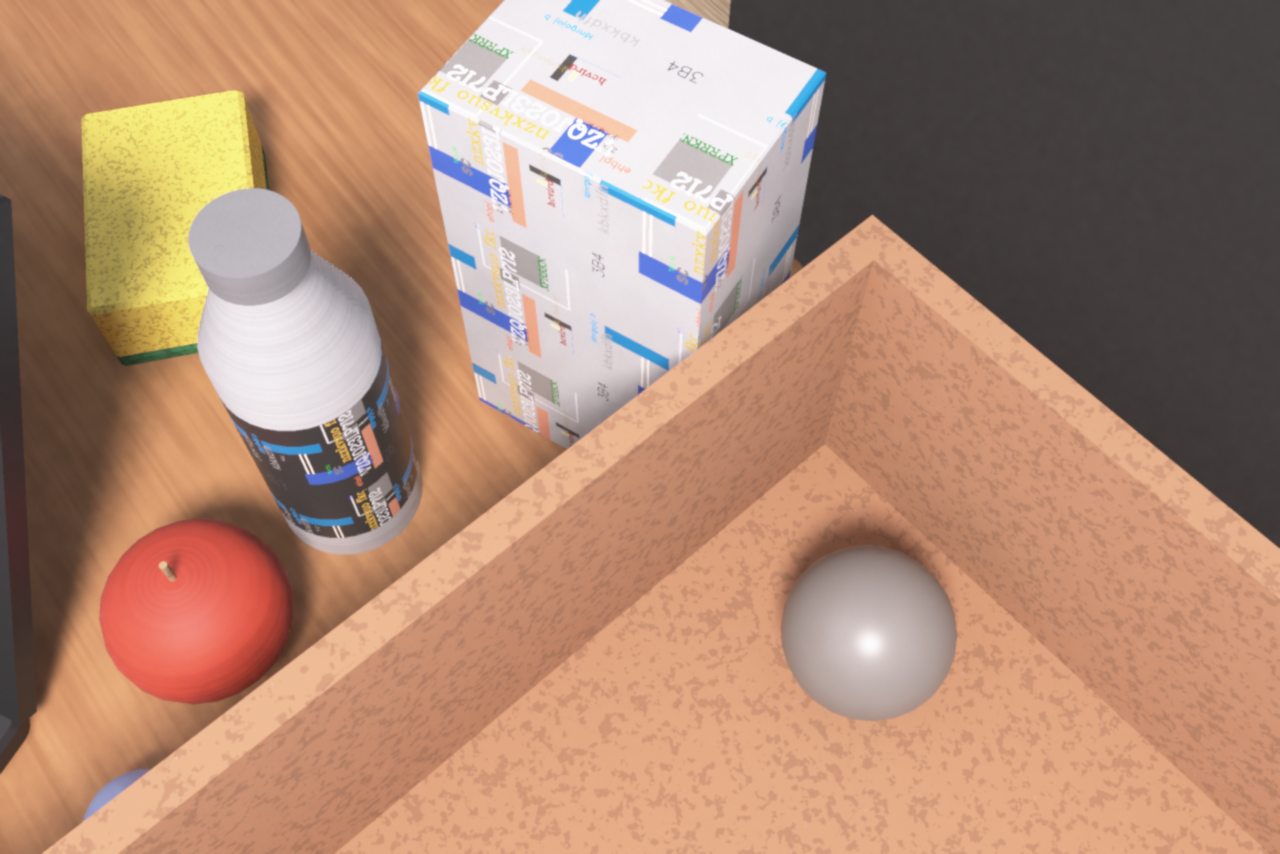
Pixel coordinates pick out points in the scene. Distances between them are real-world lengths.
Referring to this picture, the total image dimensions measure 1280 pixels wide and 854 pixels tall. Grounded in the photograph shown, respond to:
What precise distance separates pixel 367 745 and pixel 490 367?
153 millimetres

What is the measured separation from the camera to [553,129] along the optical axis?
0.36 meters

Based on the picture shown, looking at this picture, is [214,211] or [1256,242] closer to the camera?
[214,211]

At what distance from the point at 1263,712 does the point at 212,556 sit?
321 mm

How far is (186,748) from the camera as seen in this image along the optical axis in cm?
32.6

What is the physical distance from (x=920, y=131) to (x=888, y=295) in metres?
0.55

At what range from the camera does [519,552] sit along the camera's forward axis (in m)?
0.36

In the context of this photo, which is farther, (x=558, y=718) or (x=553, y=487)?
(x=558, y=718)

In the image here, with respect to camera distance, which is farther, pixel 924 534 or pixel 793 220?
pixel 924 534

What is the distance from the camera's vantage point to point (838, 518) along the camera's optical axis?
486 millimetres

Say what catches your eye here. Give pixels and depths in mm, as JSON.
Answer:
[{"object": "ball", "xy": [868, 633], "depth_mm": 408}, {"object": "bottle", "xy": [303, 375], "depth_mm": 382}]

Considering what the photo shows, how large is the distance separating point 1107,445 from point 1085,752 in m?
0.13

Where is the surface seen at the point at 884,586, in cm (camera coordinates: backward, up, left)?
(-41.3, -5.0, -7.6)

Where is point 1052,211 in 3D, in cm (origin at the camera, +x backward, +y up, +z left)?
(-85.1, 13.8, -26.4)

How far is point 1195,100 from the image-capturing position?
0.71m

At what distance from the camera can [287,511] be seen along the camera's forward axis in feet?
1.51

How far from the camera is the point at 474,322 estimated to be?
0.46 metres

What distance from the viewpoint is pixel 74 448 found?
1.647 ft
